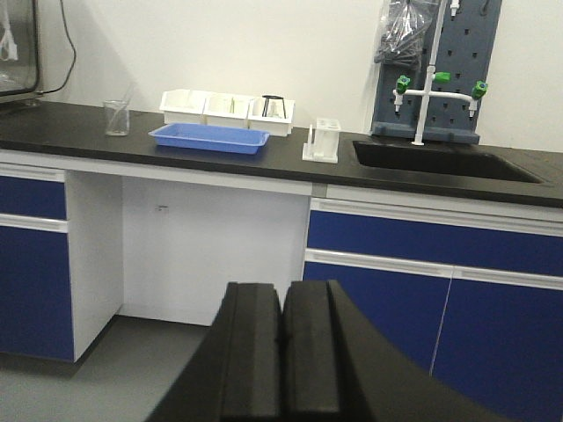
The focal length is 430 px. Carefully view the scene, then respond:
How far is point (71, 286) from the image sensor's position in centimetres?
128.9

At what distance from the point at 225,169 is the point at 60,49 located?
117.5cm

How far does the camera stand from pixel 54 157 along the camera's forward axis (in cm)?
115.5

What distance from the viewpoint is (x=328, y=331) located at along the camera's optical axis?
9.3cm

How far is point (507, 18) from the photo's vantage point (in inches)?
63.62

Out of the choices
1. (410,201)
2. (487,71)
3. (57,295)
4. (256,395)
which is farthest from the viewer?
(487,71)

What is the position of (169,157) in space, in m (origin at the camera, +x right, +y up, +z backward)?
(-0.279, 0.104, -1.112)

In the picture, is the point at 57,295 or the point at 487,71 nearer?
the point at 57,295

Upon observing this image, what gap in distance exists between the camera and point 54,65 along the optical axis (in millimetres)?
1837

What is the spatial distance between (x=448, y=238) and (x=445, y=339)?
11.69 inches

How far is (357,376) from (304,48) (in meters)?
1.748

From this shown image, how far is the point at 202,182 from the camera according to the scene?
1.133 metres

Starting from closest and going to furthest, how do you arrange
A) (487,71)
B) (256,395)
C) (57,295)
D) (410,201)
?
(256,395) < (410,201) < (57,295) < (487,71)

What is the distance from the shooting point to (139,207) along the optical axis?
1577 mm

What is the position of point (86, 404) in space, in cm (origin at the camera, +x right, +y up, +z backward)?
(-57.2, -61.5, -131.2)

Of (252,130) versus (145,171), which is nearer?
(145,171)

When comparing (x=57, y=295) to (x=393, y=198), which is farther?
(x=57, y=295)

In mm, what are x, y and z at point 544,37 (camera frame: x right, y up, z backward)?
(983, 600, -1620)

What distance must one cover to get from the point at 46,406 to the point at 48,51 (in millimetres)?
1361

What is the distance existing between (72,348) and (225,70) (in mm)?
1141

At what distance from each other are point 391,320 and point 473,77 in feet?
3.252

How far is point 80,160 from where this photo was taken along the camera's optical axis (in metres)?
1.149

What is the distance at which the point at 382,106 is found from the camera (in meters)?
1.706
